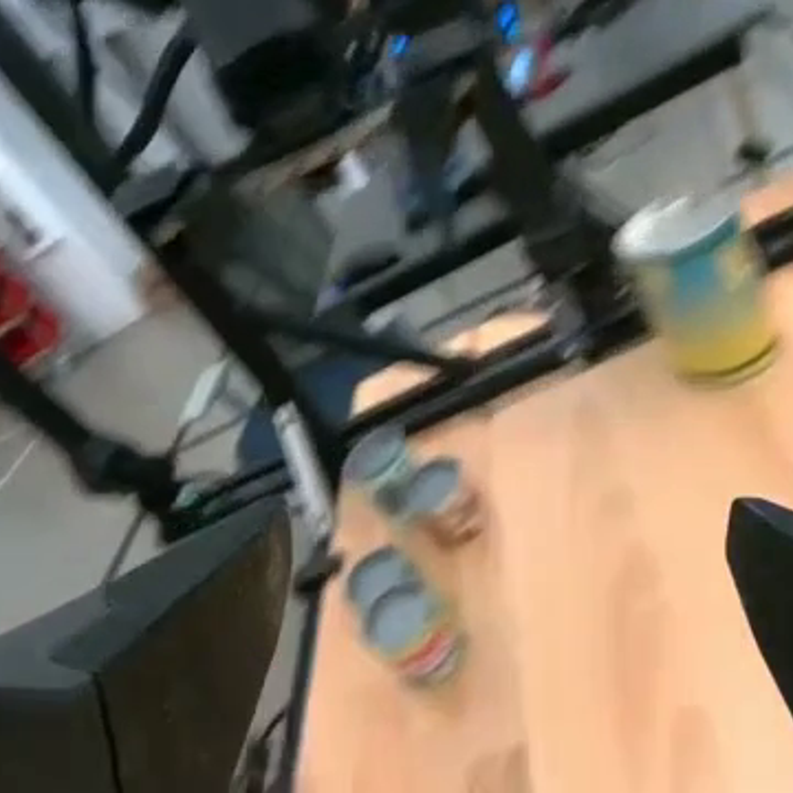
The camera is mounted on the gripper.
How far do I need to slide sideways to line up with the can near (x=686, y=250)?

11.0 cm right

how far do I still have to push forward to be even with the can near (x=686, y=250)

27.9 cm

